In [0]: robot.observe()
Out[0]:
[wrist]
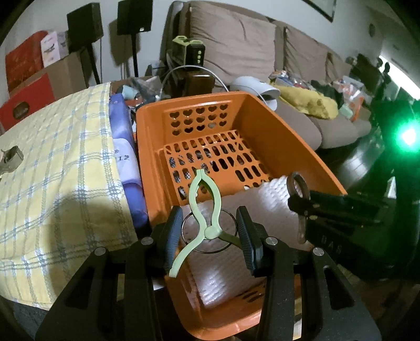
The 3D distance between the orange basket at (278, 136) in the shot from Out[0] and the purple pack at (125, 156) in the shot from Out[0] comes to 238 millimetres.
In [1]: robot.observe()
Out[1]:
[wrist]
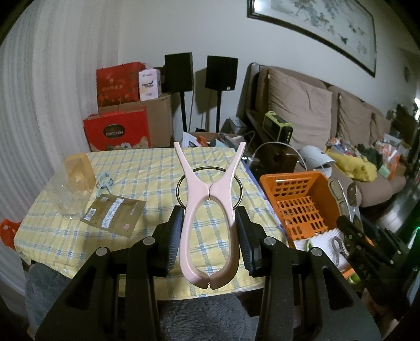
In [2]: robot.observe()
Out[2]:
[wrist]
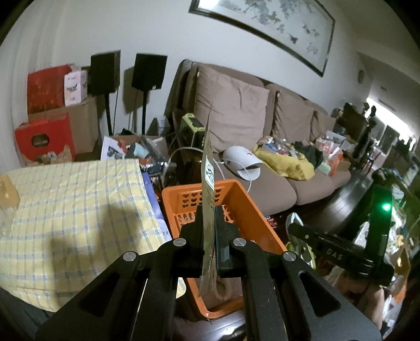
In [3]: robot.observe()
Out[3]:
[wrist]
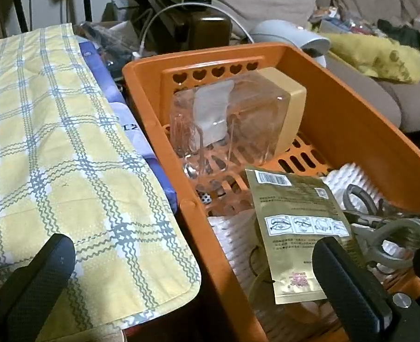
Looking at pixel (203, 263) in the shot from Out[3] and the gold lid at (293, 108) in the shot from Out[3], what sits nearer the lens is pixel (203, 263) in the shot from Out[3].
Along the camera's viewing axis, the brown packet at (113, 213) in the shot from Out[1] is 261 millimetres out.
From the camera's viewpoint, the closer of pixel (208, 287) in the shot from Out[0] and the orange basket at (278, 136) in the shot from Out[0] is pixel (208, 287) in the shot from Out[0].
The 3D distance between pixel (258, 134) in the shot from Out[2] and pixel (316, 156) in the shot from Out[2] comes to 551 millimetres.
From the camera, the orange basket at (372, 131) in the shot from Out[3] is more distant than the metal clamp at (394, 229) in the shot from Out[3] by 90 millimetres.
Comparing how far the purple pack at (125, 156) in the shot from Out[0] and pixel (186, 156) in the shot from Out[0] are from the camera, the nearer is the purple pack at (125, 156) in the shot from Out[0].
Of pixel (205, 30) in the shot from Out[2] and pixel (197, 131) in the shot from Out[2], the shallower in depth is pixel (197, 131) in the shot from Out[2].
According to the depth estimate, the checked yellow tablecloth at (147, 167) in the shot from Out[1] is 392 millimetres from the camera.
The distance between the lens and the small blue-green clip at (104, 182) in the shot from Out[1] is 320 millimetres.
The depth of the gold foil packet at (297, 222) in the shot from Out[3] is 203 millimetres.
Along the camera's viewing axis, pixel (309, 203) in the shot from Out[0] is 136 millimetres out.
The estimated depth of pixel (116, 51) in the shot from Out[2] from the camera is 543 millimetres.
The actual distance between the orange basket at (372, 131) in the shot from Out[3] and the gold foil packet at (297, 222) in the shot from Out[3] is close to 151 millimetres.
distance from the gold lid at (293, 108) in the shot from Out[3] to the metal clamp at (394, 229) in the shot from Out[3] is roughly 148 millimetres
